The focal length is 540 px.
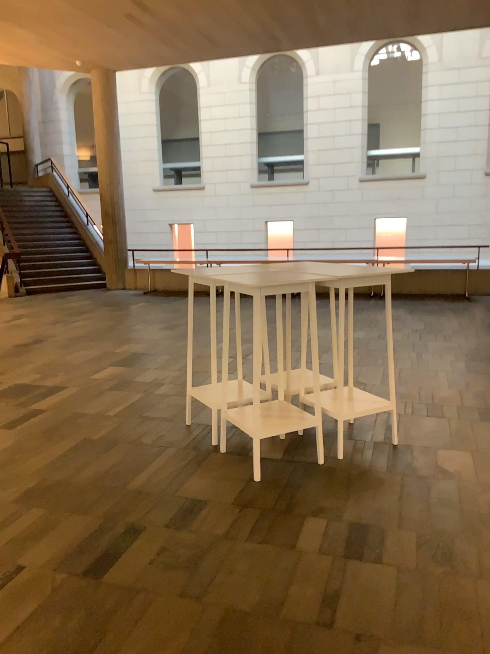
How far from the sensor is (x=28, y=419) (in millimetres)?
4215

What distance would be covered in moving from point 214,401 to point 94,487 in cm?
93

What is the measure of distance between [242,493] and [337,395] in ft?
3.19

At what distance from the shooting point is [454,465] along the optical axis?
330cm

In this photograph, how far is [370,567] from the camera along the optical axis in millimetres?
2369

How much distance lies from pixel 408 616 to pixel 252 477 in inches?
49.5

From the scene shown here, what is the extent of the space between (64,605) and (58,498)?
3.05ft

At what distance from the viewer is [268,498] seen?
3.01 meters

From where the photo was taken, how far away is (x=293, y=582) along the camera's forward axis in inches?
89.6

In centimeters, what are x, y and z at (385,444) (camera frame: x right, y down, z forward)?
(95, 83, 363)

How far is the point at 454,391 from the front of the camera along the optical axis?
4.57 m

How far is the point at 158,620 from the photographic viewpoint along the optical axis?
2078mm

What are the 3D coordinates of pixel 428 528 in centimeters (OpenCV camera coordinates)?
(90, 102, 264)

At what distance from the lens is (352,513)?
2814 mm

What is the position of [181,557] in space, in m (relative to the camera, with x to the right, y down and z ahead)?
(-0.29, 1.08, 2.47)

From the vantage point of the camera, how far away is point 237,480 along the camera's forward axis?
3.23 metres

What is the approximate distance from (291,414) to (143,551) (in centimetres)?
131
